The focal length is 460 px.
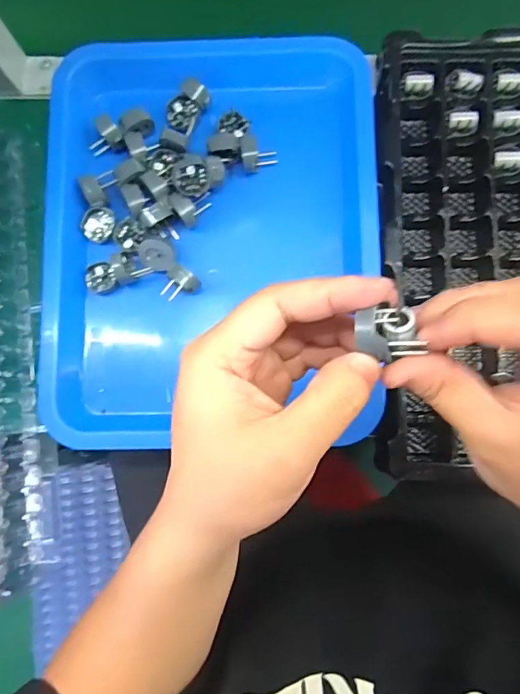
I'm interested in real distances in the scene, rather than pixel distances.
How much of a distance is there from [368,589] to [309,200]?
0.305 m

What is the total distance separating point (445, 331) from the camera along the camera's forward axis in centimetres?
17.8

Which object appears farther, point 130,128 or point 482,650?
point 130,128

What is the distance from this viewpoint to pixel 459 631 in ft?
0.938

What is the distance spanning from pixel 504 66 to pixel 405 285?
19.5cm

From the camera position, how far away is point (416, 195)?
0.400 m

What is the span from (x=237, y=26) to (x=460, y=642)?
2.869ft

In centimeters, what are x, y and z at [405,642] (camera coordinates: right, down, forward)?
(9.0, 18.2, 28.4)

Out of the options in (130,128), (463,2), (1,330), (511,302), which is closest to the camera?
(511,302)

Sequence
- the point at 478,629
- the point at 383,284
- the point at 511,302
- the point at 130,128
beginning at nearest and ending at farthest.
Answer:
1. the point at 511,302
2. the point at 383,284
3. the point at 478,629
4. the point at 130,128

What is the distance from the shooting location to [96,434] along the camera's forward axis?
1.219ft

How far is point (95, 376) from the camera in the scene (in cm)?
38.6

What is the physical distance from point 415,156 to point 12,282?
0.353m

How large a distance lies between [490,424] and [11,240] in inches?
14.44

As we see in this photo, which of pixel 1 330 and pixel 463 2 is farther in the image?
pixel 463 2

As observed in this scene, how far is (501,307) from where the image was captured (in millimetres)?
164

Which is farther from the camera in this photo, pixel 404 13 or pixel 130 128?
pixel 404 13

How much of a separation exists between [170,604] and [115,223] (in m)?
0.291

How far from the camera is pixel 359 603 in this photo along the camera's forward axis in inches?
11.96

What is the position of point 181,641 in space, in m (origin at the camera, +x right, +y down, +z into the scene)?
(-0.045, 0.169, 0.265)

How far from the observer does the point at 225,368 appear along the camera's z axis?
19.5 cm

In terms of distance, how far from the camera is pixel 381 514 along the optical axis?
33.5 cm

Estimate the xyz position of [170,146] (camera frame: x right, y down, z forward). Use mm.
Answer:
(-74, -167, 385)
